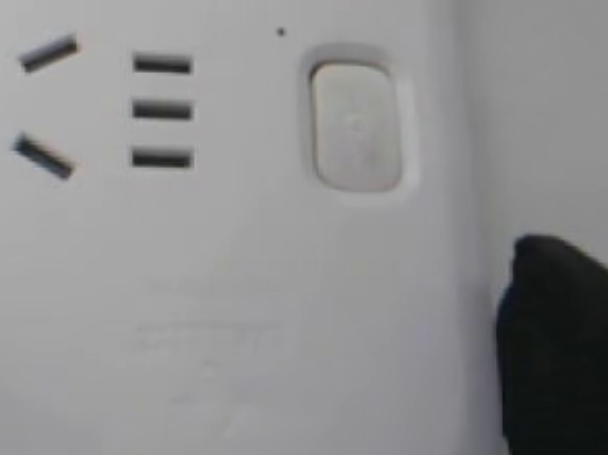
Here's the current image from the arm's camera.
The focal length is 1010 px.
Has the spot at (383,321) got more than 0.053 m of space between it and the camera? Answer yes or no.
yes
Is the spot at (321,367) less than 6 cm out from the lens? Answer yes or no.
no
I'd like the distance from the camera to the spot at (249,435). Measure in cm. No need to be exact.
Approximately 11 cm.
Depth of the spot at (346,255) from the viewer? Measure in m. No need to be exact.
Depth: 0.12 m.
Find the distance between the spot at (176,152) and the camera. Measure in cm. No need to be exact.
About 11 cm.
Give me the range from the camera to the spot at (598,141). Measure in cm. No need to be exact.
Roughly 17 cm from the viewpoint.
